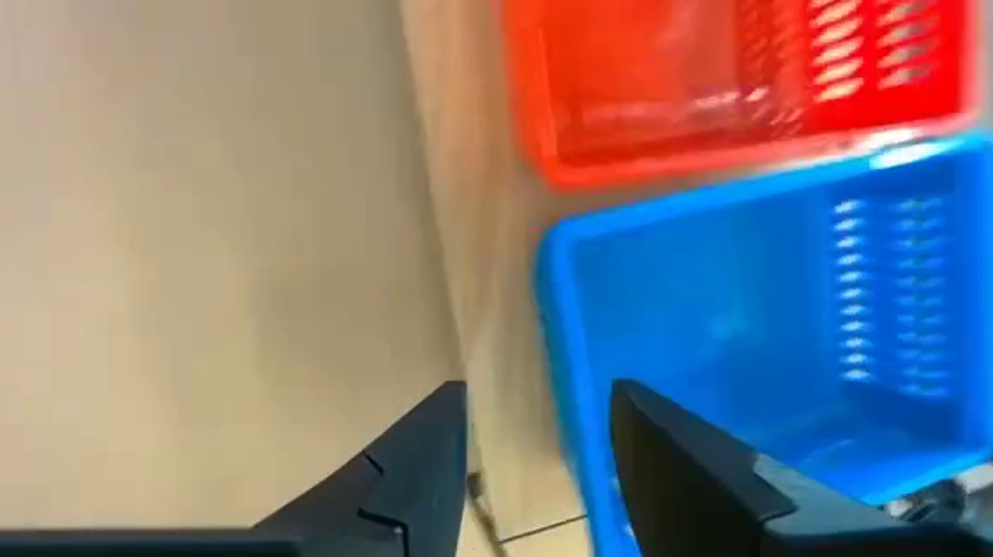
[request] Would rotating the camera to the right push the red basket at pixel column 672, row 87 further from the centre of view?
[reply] no
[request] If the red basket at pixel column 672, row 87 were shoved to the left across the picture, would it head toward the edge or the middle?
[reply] the middle
